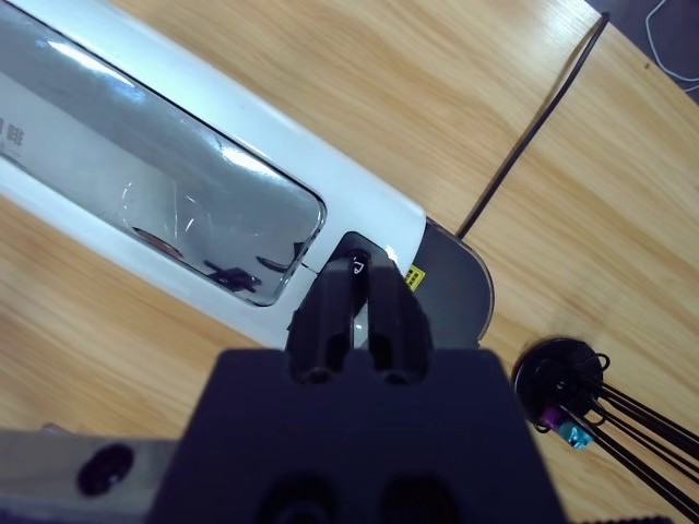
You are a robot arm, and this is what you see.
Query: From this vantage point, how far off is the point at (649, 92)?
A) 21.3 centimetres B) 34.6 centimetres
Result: B) 34.6 centimetres
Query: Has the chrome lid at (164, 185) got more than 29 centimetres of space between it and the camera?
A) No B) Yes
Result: A) No
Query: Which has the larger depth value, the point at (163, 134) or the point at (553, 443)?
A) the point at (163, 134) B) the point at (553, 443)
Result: B) the point at (553, 443)
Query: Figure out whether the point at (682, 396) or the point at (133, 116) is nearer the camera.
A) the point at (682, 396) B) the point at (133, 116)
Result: B) the point at (133, 116)
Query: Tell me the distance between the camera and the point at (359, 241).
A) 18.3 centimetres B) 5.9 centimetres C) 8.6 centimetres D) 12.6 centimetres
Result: D) 12.6 centimetres
